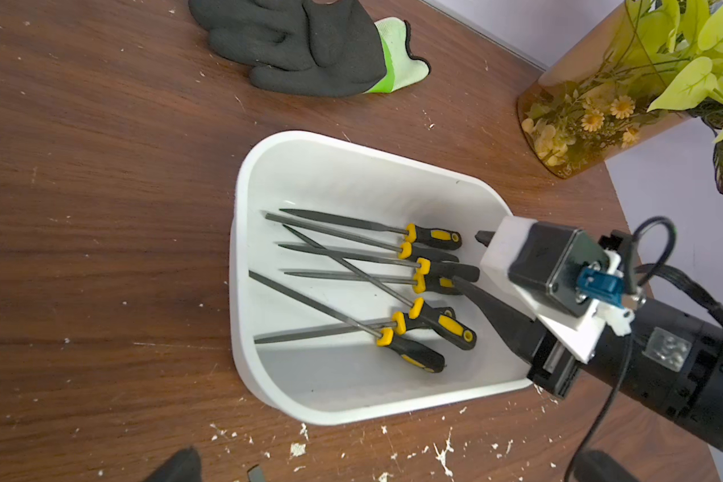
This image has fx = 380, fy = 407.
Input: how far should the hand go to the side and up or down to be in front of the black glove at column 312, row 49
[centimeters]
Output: left 6.4, then up 7.6
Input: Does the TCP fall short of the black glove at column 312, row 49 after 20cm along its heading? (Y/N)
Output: Y
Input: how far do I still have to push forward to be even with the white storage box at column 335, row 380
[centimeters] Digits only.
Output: 13.4
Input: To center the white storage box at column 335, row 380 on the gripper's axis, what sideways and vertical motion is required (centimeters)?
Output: left 3.4, then down 11.3
